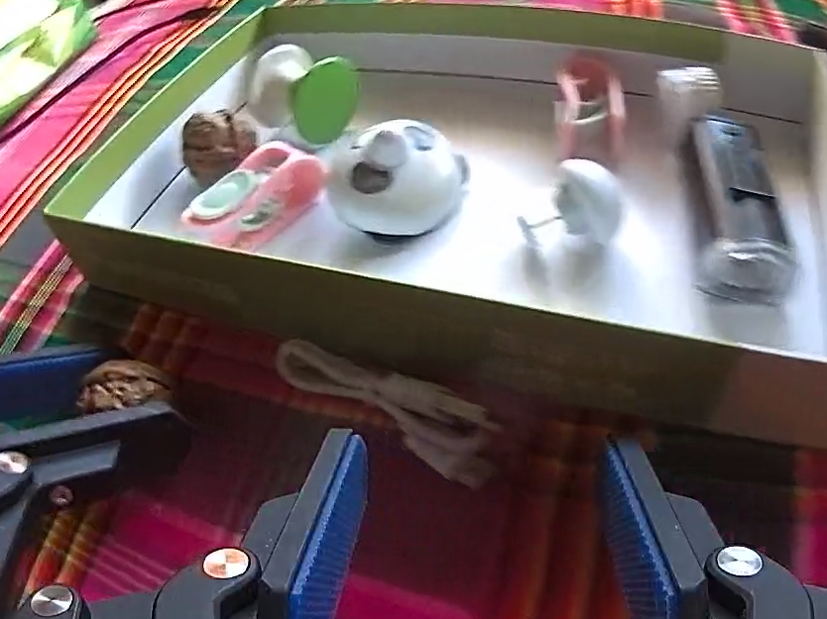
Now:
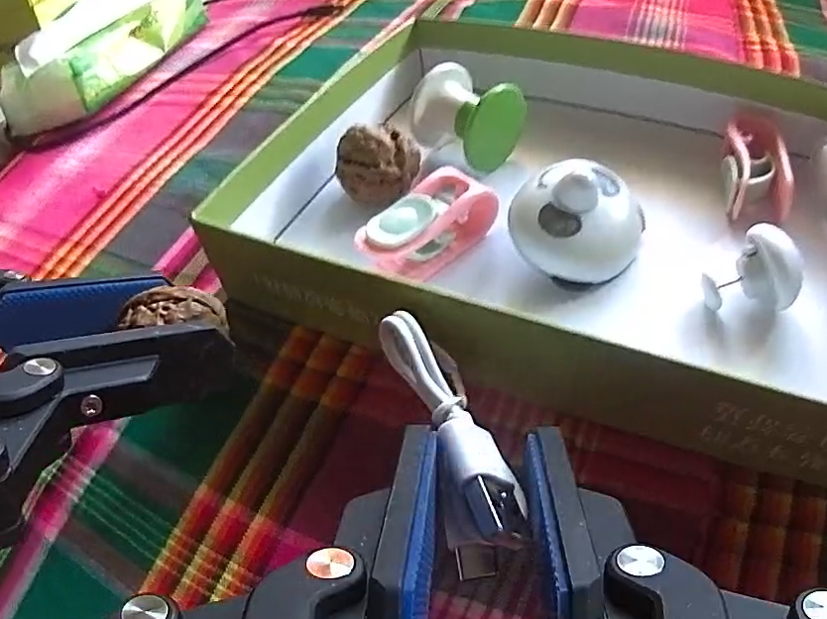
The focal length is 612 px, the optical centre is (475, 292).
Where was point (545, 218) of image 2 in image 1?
[357, 177]
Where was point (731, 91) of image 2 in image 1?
[564, 38]
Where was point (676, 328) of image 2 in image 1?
[497, 269]
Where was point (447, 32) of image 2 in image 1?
[296, 16]
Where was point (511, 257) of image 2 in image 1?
[332, 218]
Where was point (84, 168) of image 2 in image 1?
out of view
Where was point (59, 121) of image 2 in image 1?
out of view
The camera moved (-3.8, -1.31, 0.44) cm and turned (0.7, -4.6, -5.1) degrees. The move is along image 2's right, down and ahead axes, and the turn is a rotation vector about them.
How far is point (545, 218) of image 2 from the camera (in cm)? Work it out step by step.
In image 1: (357, 177)
Lens distortion: small
Without the rotation = (357, 177) rotated by (-0.7, 4.6, 5.1) degrees = (418, 178)
Disparity in x = 418 - 545 = -127 px
Pixels from centre = 418 - 475 = -57 px
Depth = (focal length * move right - pixels from centre * move ahead) / disparity = (612 * (-3.8) - (-57) * 0.44) / (-127) = (-2325.6 - (-25.08)) / (-127) = -2300.52 / (-127) = 18.1 cm
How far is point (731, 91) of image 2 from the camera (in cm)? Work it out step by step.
In image 1: (564, 38)
Lens distortion: too large to triangulate
Depth ≈ 21.2 cm
